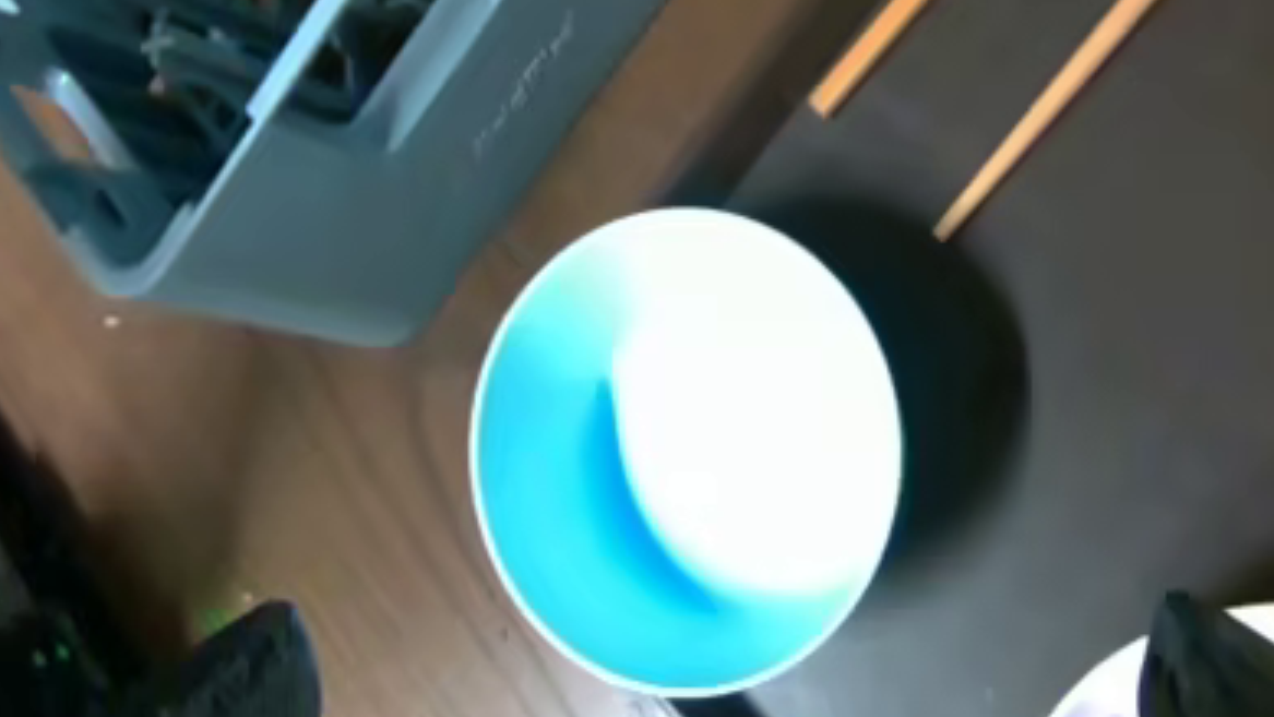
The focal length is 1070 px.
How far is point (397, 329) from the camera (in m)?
0.35
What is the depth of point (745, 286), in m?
0.29
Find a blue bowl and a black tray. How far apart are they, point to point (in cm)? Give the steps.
Blue bowl: pixel (686, 420), depth ~ 30.9 cm
Black tray: pixel (1187, 433), depth ~ 25.5 cm
Difference across the image ~ 12.2 cm
Depth difference = 30.9 - 25.5 = 5.4 cm
Total distance = sqrt(difference across the image**2 + depth difference**2) = sqrt(12.2**2 + 5.4**2) = 13.3 cm
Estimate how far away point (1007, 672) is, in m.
0.27
